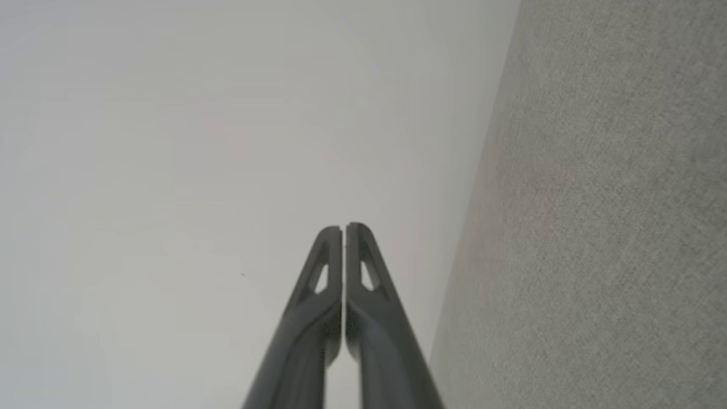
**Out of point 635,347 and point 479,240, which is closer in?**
point 635,347

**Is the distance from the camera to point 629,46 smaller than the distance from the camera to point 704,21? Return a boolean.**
false

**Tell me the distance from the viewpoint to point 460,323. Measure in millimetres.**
~477 mm

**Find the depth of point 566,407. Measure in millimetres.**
~257 mm

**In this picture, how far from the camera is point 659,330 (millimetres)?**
~186 mm

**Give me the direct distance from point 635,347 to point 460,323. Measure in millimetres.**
~284 mm

